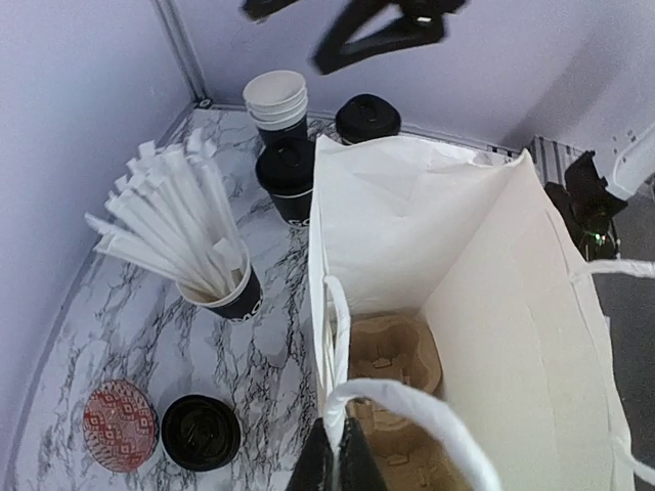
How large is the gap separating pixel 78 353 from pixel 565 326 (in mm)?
602

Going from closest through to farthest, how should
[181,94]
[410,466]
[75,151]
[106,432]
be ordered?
[410,466]
[106,432]
[75,151]
[181,94]

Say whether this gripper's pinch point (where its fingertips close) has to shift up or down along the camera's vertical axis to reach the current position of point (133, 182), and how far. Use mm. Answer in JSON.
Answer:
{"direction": "up", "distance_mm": 116}

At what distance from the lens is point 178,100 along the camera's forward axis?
0.662 meters

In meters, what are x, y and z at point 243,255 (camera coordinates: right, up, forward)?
(-0.096, -0.003, 0.358)

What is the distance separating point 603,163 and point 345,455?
42.7 cm

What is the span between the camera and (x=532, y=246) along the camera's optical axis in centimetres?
16.2

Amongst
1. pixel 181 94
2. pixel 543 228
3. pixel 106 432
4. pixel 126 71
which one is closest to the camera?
pixel 543 228

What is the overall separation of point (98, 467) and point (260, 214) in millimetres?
457

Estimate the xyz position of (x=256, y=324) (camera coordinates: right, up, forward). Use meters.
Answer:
(-0.100, -0.093, 0.433)

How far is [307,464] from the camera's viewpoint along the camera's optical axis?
2.66 inches

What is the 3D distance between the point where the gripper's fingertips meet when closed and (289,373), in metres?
0.327

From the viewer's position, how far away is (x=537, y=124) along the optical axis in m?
0.534

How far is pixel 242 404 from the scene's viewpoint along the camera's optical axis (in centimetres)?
38.5

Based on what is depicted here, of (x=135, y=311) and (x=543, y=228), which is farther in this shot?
(x=135, y=311)

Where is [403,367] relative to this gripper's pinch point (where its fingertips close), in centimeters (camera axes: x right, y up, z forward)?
(7.2, -6.7, 24.9)

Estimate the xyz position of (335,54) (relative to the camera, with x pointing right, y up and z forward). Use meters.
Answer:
(0.001, 0.097, 0.151)

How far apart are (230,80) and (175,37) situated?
0.158 metres

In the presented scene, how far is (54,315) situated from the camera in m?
0.459

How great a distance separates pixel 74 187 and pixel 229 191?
282mm

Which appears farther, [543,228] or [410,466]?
[410,466]

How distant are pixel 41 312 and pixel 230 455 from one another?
0.418 m

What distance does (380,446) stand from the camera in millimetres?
270

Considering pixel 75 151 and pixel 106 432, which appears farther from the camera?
pixel 75 151

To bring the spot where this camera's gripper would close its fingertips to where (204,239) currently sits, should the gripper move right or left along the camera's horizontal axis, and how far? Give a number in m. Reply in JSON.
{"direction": "left", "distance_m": 0.136}

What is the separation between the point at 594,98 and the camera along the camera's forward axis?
0.439m

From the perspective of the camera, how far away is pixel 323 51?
0.150 metres
